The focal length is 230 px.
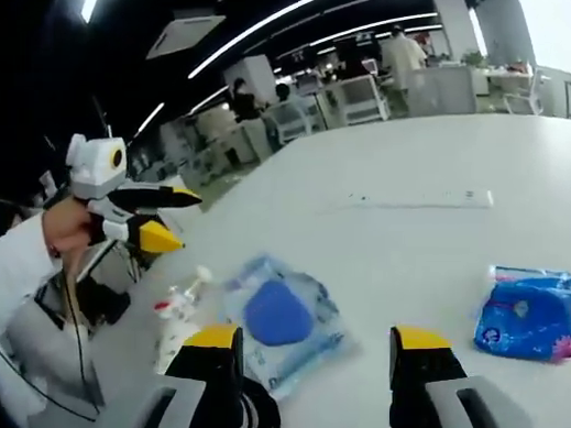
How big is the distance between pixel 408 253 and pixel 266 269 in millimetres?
203

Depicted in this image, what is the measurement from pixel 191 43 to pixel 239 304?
12.918 ft

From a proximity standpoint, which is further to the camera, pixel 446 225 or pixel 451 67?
pixel 451 67

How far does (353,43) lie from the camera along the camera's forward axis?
245.8 cm

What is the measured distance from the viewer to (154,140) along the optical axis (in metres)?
4.566

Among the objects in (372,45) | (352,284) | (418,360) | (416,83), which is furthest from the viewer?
(372,45)

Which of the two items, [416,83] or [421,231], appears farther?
[416,83]

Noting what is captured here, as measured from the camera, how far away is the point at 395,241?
0.973ft

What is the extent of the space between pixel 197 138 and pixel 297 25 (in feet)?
11.696

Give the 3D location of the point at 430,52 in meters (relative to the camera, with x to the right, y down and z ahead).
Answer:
(3.183, -3.837, 3.602)

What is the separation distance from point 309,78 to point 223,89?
2.828 m

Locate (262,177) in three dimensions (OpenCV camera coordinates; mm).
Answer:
(-78, -121, 769)

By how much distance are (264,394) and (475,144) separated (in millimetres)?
653

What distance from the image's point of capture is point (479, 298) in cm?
16.7

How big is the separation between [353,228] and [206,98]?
5.750m

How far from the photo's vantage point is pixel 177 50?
2.649 metres

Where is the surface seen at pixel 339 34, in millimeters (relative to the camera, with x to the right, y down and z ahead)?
(1080, -4129, 4044)

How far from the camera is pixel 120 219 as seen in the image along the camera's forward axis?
0.201 m

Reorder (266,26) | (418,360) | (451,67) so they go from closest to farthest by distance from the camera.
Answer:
(418,360)
(451,67)
(266,26)

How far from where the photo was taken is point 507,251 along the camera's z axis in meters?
0.184

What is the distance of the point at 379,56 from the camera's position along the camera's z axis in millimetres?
2466

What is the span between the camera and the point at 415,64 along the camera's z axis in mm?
1792

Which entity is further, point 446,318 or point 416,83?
point 416,83
